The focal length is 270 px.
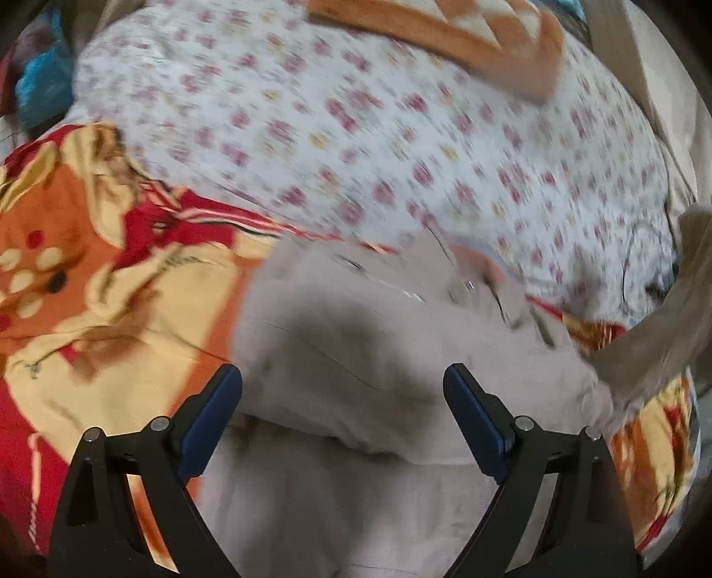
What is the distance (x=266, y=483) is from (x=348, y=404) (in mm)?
75

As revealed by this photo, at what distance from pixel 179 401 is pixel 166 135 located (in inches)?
14.38

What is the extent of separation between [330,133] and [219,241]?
0.632 feet

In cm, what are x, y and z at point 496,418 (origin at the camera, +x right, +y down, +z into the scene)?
(4.9, 4.0, 7.1)

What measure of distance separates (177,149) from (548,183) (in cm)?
57.6

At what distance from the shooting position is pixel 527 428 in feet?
0.208

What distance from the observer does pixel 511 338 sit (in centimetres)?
25.6

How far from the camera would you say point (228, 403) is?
0.091m

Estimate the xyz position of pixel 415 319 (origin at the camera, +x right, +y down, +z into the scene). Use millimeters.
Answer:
(69, 26, 256)

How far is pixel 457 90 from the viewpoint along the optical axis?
28.8 cm

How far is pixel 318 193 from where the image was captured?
12.92 inches

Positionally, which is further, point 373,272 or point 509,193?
point 509,193

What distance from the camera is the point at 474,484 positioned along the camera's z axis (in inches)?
6.01

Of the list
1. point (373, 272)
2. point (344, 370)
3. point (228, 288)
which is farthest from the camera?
point (373, 272)

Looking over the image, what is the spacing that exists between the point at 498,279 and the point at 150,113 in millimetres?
568

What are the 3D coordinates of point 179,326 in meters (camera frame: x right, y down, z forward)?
(-0.138, 0.029, 0.201)

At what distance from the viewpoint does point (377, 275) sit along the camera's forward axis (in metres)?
0.283

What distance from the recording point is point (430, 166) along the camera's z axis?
0.318 m

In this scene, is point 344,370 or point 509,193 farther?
point 509,193

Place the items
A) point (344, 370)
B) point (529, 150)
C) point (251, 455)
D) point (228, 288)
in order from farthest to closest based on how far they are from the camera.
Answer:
point (529, 150)
point (228, 288)
point (344, 370)
point (251, 455)

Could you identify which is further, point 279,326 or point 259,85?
point 259,85

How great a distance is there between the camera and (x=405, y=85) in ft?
0.949

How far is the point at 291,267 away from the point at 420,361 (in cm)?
14.1
